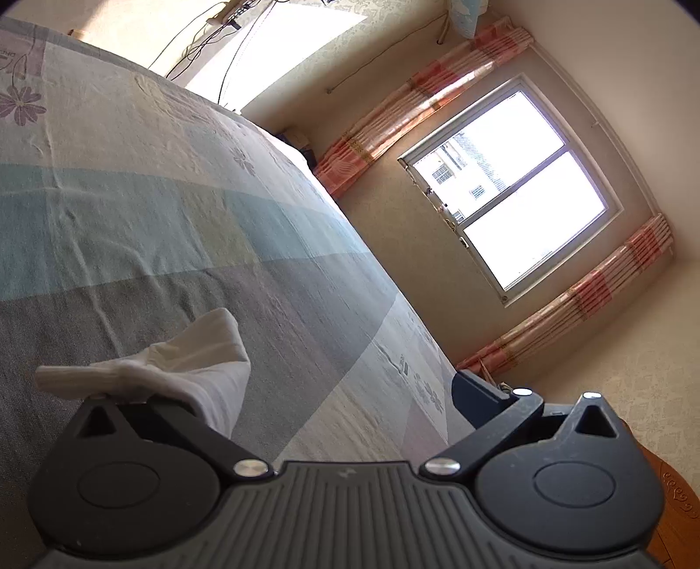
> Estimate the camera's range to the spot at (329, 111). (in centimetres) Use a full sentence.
From the lens, the spot at (329, 111) is about 232.9 centimetres away.
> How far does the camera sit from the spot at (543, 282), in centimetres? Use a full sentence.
The spot at (543, 282) appears at a camera distance of 223.9 centimetres.
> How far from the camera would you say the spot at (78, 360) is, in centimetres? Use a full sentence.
Seen from the camera, the spot at (78, 360) lies at a depth of 19.0 centimetres.
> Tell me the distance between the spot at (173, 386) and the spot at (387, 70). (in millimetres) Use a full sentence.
The distance from the spot at (173, 386) to the spot at (387, 70) is 2782 millimetres.
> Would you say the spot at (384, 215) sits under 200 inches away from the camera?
yes
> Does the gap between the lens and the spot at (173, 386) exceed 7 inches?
no
